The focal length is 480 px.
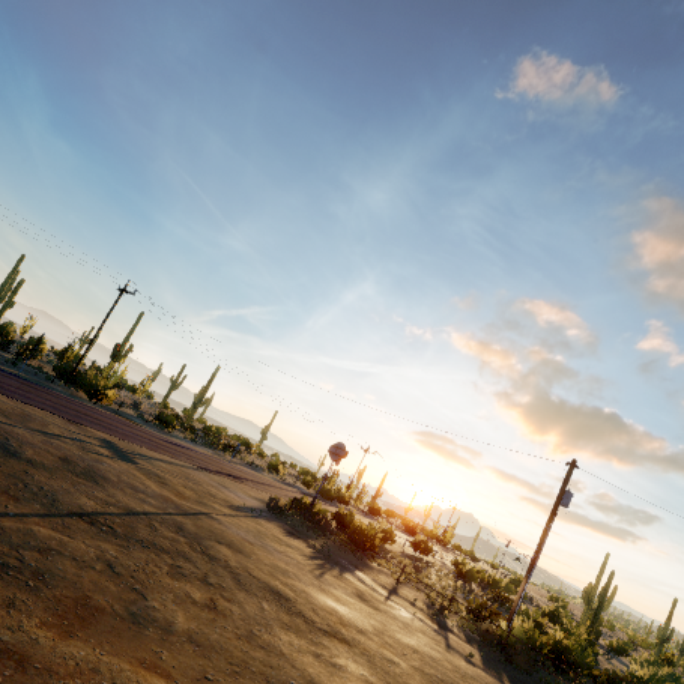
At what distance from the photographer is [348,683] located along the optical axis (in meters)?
7.93

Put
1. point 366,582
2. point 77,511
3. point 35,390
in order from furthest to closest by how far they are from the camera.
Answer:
point 35,390, point 366,582, point 77,511

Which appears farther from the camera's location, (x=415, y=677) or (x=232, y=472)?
(x=232, y=472)

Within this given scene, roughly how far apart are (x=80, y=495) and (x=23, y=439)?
327 cm

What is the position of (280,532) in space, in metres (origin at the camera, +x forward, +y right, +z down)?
(18.44, -2.50, 7.76)

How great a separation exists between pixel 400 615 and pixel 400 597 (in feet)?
11.0

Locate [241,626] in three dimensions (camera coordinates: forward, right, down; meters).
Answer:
(8.10, -1.83, 5.18)

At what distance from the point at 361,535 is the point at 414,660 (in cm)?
1305

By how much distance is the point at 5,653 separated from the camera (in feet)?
14.9

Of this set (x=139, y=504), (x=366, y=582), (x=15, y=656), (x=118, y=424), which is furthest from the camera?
(x=118, y=424)

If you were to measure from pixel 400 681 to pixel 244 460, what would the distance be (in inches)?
1550

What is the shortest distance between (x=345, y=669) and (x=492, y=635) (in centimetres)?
1194

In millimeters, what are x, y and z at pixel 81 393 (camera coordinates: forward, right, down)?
(32251, -18130, 3762)

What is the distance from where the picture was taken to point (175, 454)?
24495mm

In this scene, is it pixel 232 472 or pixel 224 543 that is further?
pixel 232 472

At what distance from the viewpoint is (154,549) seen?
9.69 meters

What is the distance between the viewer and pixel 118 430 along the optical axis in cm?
2245

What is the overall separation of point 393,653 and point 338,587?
3831mm

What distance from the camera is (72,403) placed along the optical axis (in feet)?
79.8

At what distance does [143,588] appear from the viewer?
7.60 m

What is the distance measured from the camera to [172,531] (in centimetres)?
1145

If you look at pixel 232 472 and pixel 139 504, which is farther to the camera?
pixel 232 472

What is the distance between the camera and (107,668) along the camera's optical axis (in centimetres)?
514
